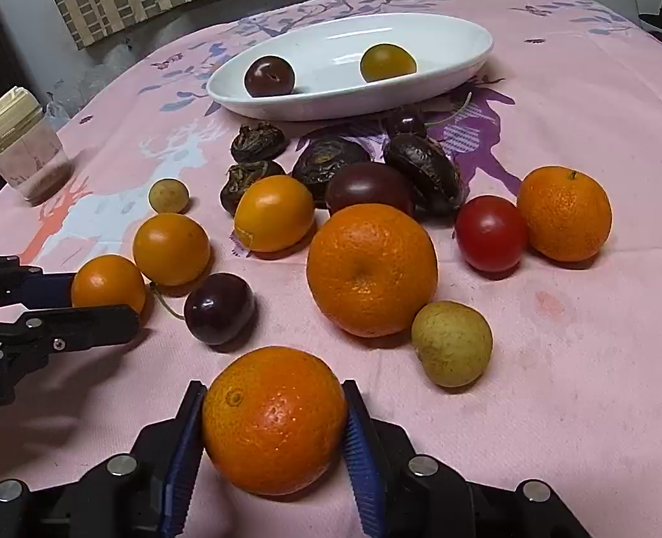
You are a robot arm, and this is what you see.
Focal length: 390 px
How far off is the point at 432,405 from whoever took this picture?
4.7 inches.
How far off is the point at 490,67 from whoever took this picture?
11.8 inches.
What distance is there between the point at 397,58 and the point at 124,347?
10.1 inches.
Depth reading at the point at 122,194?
10.8 inches.
